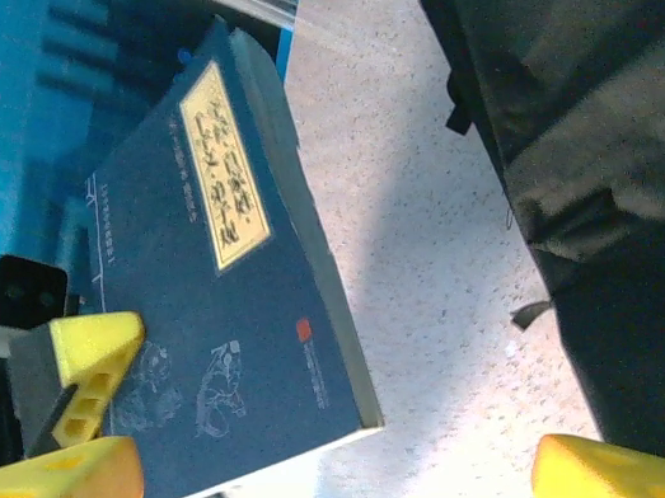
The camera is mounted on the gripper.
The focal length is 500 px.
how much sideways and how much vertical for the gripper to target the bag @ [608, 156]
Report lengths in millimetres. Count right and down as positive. 112, -27
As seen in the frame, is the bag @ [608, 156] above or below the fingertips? above
